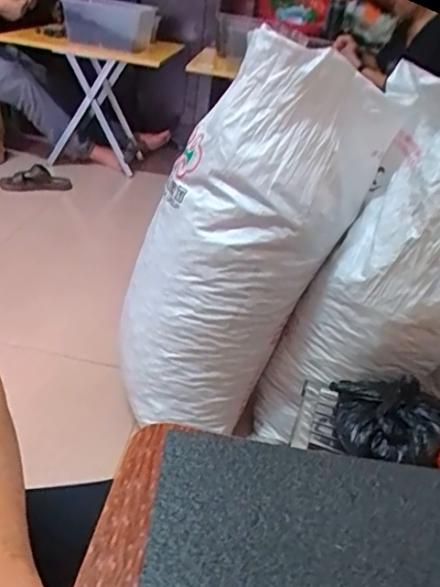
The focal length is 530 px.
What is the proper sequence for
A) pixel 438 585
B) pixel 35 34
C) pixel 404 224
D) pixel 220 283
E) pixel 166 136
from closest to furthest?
pixel 438 585 < pixel 404 224 < pixel 220 283 < pixel 35 34 < pixel 166 136

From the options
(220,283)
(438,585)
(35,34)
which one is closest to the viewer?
(438,585)

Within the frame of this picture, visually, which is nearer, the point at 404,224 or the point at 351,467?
the point at 351,467

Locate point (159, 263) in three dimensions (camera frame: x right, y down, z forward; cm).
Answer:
(-10.6, -5.3, 92.4)

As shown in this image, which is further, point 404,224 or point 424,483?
point 404,224

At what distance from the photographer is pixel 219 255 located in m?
0.86

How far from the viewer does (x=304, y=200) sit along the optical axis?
2.699ft

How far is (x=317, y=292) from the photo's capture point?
37.43 inches

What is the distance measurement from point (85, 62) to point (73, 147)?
36.7cm

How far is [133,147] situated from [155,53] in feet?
1.66

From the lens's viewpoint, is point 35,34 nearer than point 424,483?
No

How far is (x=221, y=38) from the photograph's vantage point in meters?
2.31

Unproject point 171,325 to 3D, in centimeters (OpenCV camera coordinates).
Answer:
(-8.3, 5.5, 90.5)

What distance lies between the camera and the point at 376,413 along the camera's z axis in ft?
2.57

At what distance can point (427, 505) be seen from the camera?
13.60 inches

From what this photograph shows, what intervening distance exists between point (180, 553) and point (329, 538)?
0.294 feet

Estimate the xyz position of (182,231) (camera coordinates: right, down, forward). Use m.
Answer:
(-0.063, -0.103, 0.881)

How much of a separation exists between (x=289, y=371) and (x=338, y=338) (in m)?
0.16

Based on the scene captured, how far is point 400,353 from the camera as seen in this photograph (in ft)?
2.89

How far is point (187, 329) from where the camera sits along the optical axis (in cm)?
90.0

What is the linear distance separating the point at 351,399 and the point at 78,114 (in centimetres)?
189.4

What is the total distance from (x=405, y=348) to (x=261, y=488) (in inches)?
23.73

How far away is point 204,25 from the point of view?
2443 mm
